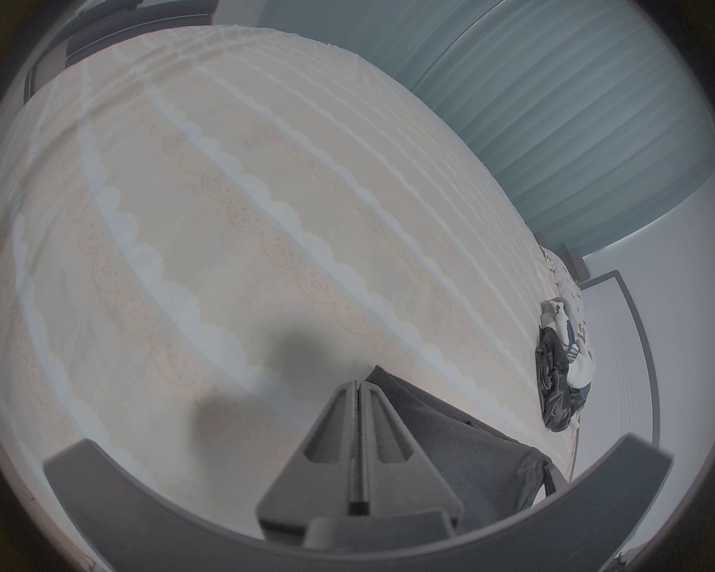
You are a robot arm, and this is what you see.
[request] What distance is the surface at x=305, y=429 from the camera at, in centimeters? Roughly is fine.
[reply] around 8cm
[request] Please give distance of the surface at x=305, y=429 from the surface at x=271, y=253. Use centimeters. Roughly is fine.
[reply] around 9cm
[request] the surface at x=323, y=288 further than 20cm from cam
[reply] no
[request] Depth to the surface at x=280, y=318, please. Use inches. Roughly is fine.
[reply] around 4in
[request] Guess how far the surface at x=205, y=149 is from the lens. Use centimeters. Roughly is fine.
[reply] around 10cm
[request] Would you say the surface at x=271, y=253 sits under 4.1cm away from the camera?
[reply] no
